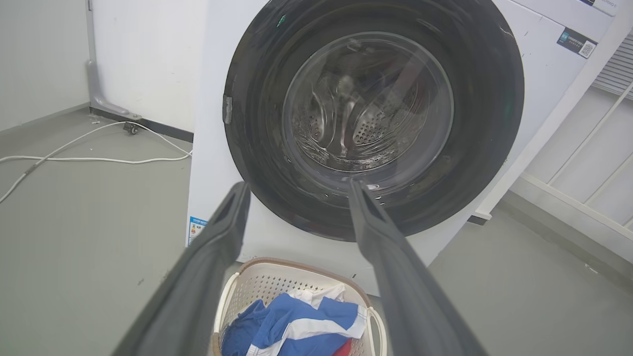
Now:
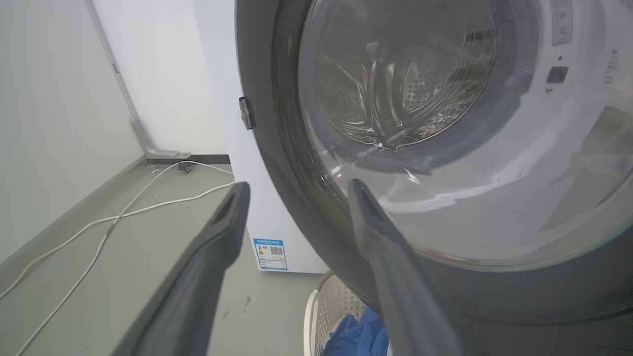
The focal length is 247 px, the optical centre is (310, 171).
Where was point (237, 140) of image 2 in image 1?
[208, 127]
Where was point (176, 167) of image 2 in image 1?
[121, 125]
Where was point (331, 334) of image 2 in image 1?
[239, 314]
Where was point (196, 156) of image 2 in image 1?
[146, 121]
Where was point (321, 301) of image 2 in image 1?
[239, 284]
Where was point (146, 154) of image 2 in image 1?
[91, 101]
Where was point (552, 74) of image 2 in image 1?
[454, 154]
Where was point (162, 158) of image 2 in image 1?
[108, 112]
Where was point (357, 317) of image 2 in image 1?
[266, 304]
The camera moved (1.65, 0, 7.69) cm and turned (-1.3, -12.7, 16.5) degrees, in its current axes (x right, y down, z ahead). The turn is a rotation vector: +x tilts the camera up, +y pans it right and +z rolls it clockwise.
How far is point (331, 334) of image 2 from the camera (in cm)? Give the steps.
In image 1: (239, 314)
Lens distortion: small
Corrected for the turn = (239, 314) rotated by (1.3, 12.7, -16.5) degrees = (336, 310)
Parallax in y = 310 - 334 = -24 px
Pixels from centre = 310 - 171 = 139 px
Depth = (focal length × move down - pixels from centre × move ahead) / parallax = (247 × 0 - 139 × 7.69) / (-24) = (0 - 1068.91) / (-24) = -1068.91 / (-24) = 44.5 cm
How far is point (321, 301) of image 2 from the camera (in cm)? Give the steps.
In image 1: (239, 284)
Lens distortion: small
Corrected for the turn = (239, 284) rotated by (1.3, 12.7, -16.5) degrees = (328, 282)
Parallax in y = 282 - 301 = -19 px
Pixels from centre = 282 - 171 = 111 px
Depth = (focal length × move down - pixels from centre × move ahead) / parallax = (247 × 0 - 111 × 7.69) / (-19) = (0 - 853.59) / (-19) = -853.59 / (-19) = 44.9 cm
